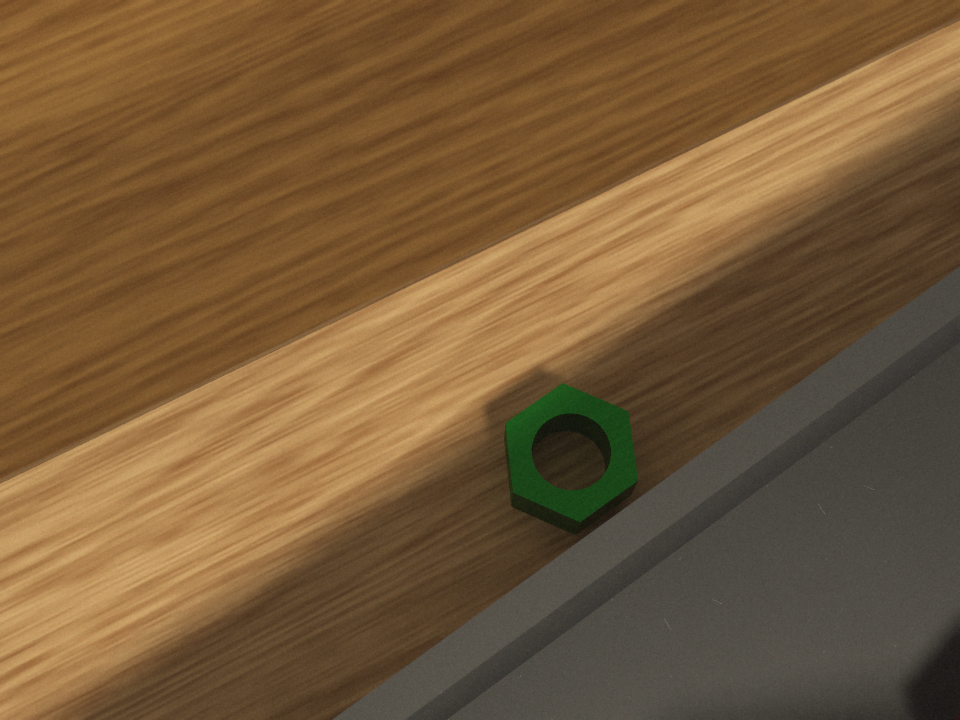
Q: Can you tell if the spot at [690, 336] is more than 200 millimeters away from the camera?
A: Yes
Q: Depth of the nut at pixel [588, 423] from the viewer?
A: 365 millimeters
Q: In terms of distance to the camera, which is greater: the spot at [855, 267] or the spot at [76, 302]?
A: The spot at [76, 302]
